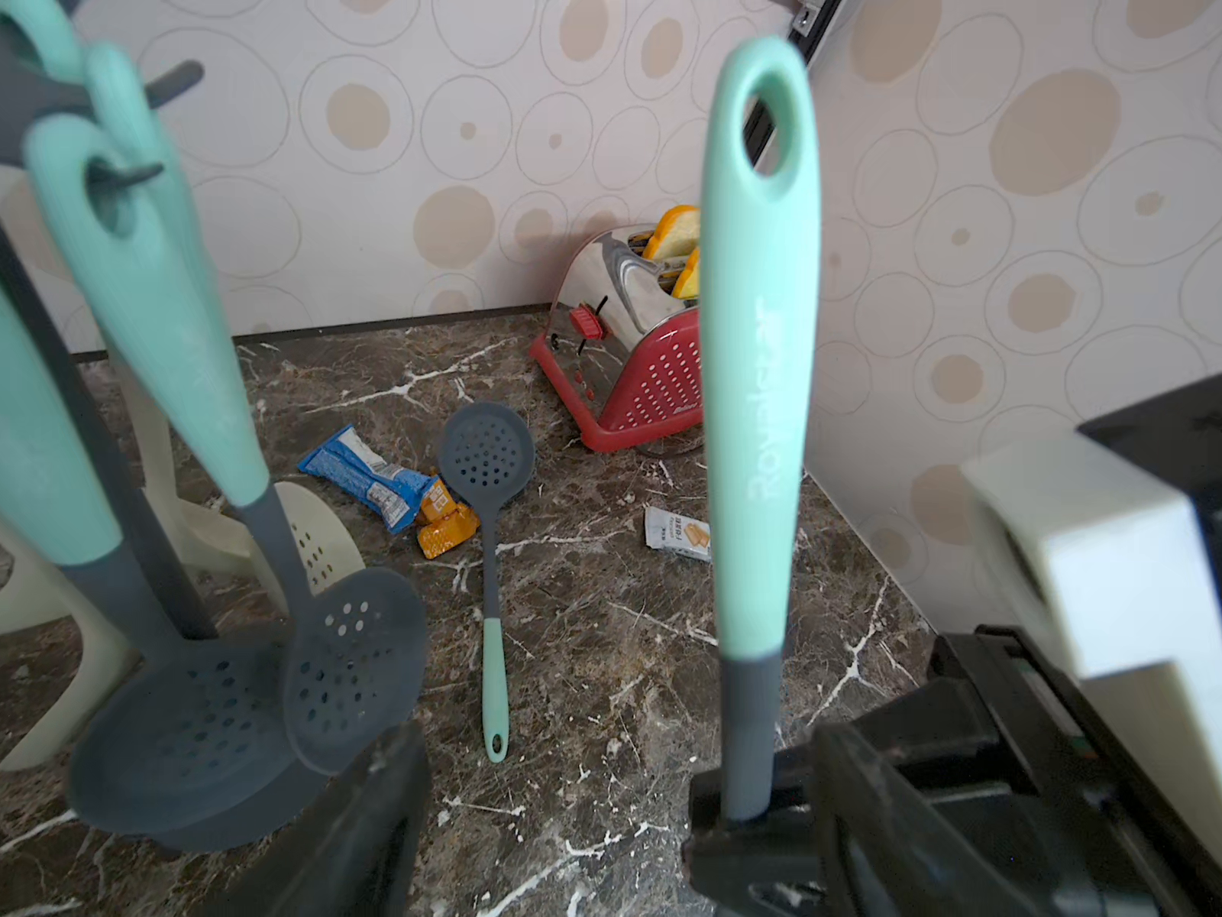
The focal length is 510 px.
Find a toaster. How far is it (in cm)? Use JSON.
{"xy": [613, 351], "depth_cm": 56.3}
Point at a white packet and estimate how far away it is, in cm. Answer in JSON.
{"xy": [674, 533], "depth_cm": 59.6}
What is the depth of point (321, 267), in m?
0.586
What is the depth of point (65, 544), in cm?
13.1
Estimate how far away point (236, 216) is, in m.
0.502
